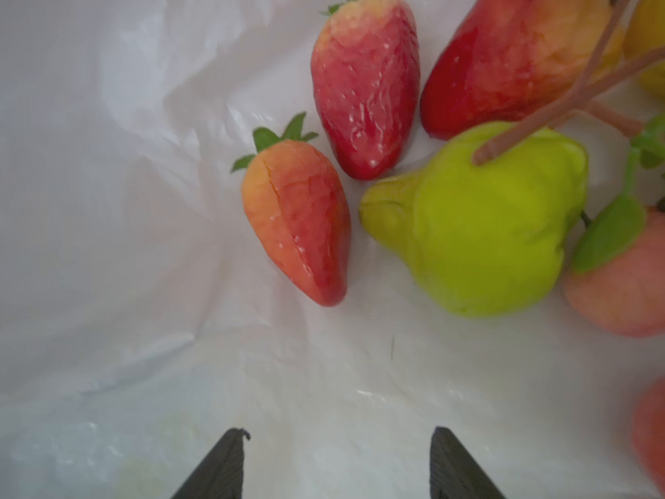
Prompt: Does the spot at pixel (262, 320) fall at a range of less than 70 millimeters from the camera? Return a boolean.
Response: false

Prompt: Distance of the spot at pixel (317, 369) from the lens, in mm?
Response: About 162 millimeters.

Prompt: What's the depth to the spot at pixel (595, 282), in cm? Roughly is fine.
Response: That's 11 centimeters.

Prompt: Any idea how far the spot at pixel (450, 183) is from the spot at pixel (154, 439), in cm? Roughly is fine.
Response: Close to 23 centimeters.

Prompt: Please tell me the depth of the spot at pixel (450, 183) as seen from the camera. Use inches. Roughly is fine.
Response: Close to 4 inches.

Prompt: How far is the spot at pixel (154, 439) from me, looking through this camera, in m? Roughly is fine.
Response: It's roughly 0.19 meters from the lens.

